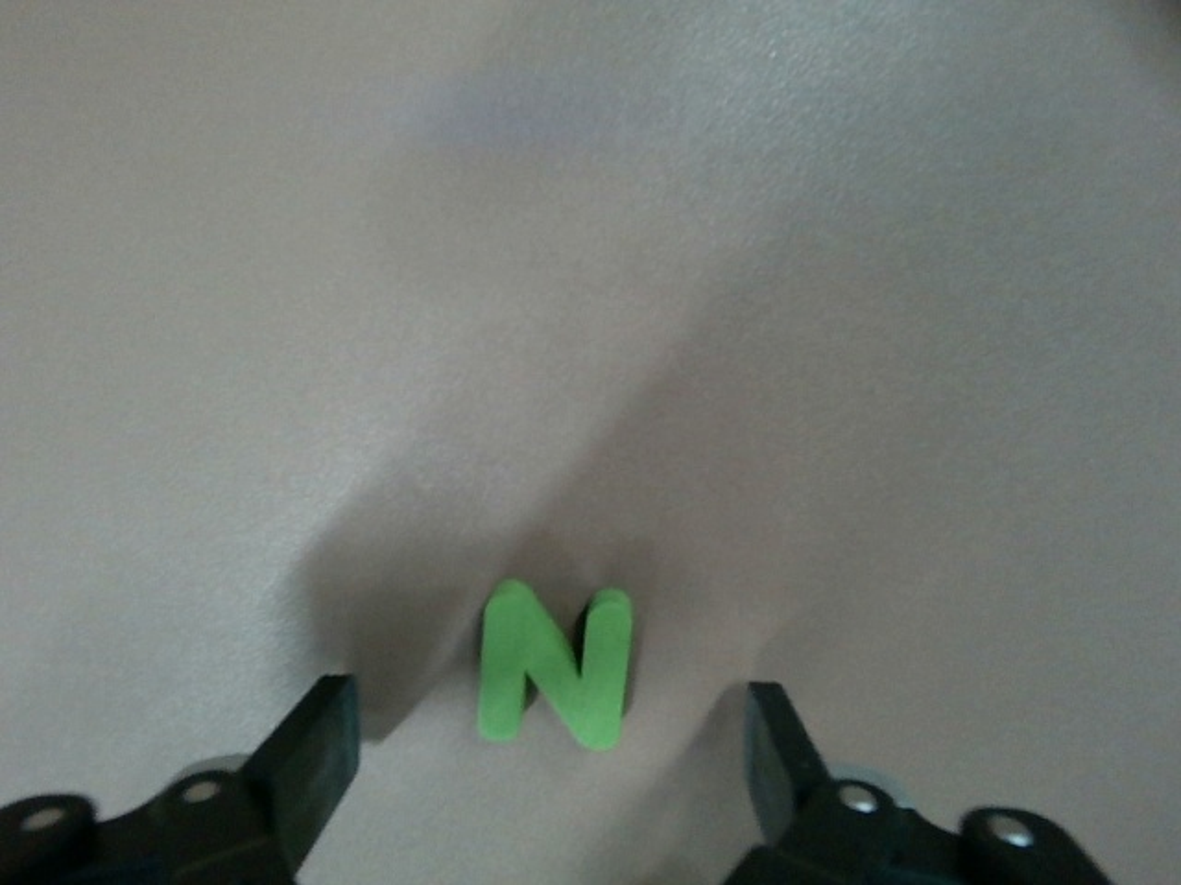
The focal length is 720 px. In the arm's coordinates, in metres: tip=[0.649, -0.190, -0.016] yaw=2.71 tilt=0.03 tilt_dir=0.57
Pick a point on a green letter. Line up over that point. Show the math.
Green letter: pixel (526, 646)
Going straight down, the gripper lands at: (551, 720)
Error right in the image ≈ -0.003 m
Error up in the image ≈ 0.025 m
Image right, in the arm's axes = (cos(yaw), sin(yaw)) = (cos(2.71), sin(2.71)) = (-0.908, 0.418)
Image up, in the arm's axes = (-sin(yaw), cos(yaw)) = (-0.418, -0.908)
Move = error right · image right + error up · image up = -0.003 · (-0.908, 0.418) + 0.025 · (-0.418, -0.908) = (-0.008, -0.024) m
New position = tip + move = (0.649, -0.190) + (-0.008, -0.024) = (0.641, -0.214) m
Length of the move = √((-0.008)² + (-0.024)²) = 0.025 m
Lined up before moving (within 0.02 m)? 0.025 ≥ 0.02, so no
